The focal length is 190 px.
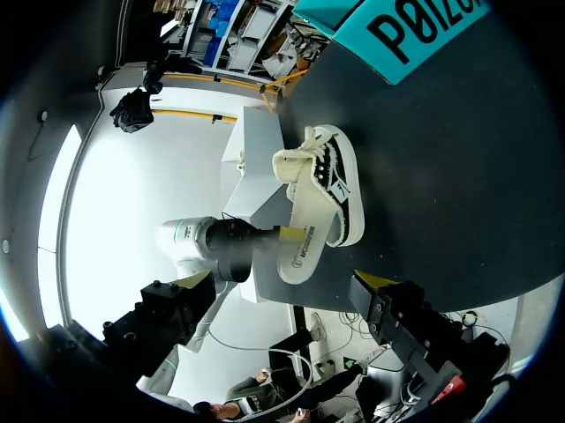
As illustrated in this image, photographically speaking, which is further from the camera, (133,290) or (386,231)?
(133,290)

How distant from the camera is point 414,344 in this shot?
4.0 cm

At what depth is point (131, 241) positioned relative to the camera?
1.20m

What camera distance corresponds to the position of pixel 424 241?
0.21m

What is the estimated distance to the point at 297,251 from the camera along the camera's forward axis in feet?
0.91

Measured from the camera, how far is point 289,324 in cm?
167.5

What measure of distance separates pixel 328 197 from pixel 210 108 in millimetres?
2441

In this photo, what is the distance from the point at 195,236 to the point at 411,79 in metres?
0.50

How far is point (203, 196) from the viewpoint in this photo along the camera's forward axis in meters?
1.66

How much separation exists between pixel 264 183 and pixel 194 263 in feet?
1.04

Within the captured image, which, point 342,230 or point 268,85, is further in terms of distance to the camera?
point 268,85

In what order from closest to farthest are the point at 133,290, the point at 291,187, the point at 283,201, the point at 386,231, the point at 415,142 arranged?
the point at 415,142 < the point at 386,231 < the point at 291,187 < the point at 283,201 < the point at 133,290

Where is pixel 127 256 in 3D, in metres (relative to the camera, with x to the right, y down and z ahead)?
(-1.359, 0.408, 1.147)

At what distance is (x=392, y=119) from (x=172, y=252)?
0.54 meters

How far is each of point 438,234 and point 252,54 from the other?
2.49m

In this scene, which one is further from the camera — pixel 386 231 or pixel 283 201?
pixel 283 201

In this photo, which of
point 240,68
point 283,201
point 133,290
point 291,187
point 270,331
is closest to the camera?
point 291,187

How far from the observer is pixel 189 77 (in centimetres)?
145.9

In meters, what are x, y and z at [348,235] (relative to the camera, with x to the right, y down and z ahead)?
(0.105, 0.043, 0.293)

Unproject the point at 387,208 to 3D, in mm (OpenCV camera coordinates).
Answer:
(170, -2, 276)

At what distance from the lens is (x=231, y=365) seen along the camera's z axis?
4.105 ft

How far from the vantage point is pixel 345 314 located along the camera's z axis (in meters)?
1.24

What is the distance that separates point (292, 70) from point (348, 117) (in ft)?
8.04
